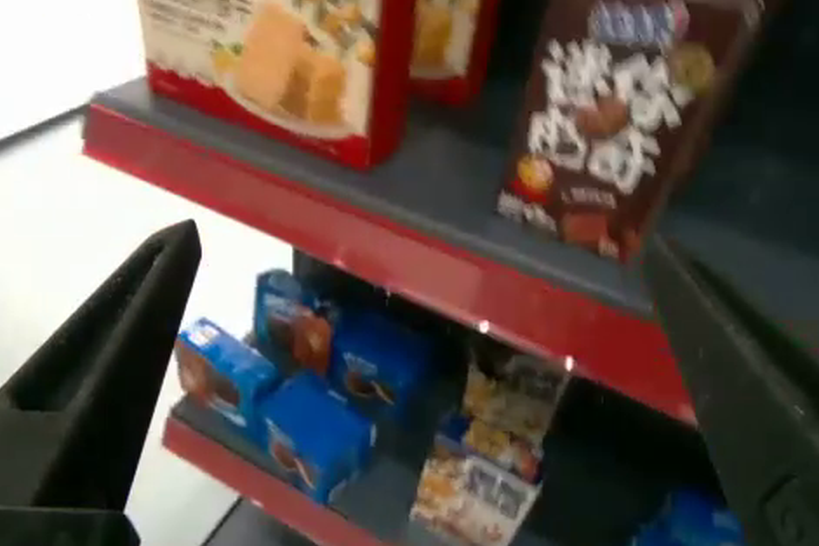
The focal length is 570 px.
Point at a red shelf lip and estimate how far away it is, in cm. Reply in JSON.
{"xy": [555, 322], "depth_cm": 32.8}
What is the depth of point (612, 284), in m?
0.33
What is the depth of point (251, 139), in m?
0.41
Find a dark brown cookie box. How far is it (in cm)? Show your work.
Position in the image: (647, 33)
Endpoints: (528, 85), (707, 131)
Size in the image = √((707 - 528)² + (131 - 85)²) = 185 px
Physical size ≈ 9.2 cm
Distance = focal length × physical size / size in the image = 570 × 9.2 / 185 = 28.3 cm
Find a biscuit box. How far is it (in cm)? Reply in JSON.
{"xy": [277, 33], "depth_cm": 36.1}
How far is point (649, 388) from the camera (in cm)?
31.5
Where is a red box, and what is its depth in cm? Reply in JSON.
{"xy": [447, 13], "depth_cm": 44.6}
